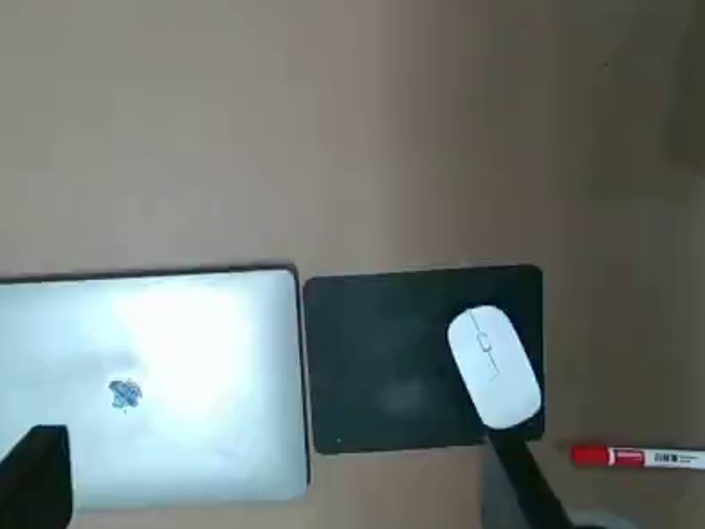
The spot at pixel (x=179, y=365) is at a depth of 612mm.
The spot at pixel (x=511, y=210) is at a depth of 606mm.
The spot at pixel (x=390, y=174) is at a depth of 594mm.
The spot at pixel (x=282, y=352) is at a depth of 615mm.
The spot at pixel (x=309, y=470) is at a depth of 648mm.
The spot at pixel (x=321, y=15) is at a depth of 562mm.
